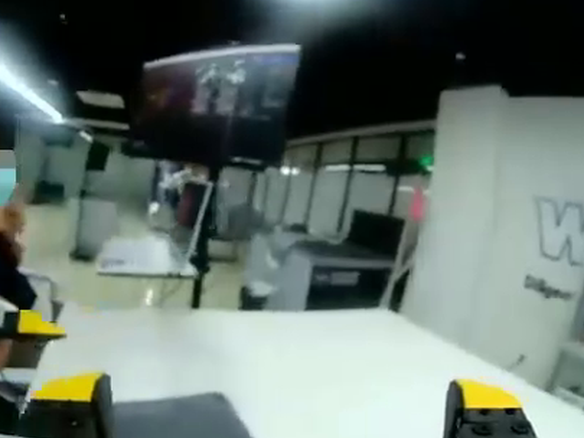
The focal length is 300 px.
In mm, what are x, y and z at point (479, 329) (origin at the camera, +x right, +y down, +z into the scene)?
(1644, 907, 2171)

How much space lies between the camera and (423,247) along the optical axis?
268.7cm

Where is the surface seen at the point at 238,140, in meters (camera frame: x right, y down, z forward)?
(-0.136, -0.206, 0.772)

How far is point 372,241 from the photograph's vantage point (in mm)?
3652

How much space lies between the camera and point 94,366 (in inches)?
17.09

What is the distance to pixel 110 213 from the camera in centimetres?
332.9

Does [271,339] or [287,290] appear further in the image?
[287,290]

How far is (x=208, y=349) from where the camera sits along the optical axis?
633 mm

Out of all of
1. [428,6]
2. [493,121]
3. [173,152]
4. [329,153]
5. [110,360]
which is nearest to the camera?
[110,360]

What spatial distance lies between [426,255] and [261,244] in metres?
1.557

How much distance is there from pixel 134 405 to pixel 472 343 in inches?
106.15

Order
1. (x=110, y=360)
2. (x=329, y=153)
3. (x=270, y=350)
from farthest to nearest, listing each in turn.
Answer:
1. (x=329, y=153)
2. (x=270, y=350)
3. (x=110, y=360)

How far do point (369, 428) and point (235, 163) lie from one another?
0.680 meters

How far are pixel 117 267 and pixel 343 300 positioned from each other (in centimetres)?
221.8

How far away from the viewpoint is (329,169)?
514.9 cm

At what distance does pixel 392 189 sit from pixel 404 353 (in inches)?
134.73

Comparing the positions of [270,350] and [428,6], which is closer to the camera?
[270,350]

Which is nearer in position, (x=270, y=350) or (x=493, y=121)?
(x=270, y=350)

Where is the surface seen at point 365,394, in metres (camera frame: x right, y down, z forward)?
(0.163, 0.365, 0.559)

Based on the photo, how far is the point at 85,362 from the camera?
1.431ft

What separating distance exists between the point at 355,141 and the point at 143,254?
431.4 cm

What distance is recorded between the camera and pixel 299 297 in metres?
2.455

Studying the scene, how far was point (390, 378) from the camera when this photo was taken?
64.3cm
